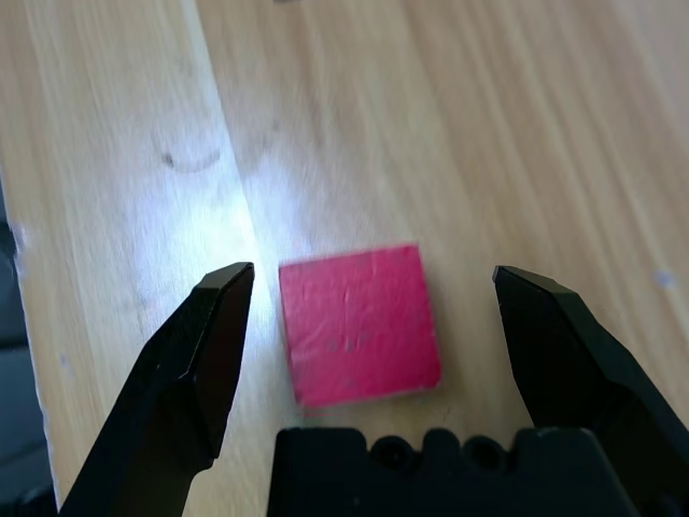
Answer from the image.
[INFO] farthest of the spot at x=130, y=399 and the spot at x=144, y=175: The spot at x=144, y=175
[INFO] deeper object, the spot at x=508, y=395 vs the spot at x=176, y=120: The spot at x=176, y=120
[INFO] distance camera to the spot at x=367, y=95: 16 cm
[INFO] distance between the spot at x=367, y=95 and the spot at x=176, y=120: 7 cm
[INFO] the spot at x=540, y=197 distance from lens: 15 cm
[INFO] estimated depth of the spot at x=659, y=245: 14 cm
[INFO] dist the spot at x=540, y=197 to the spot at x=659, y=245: 4 cm
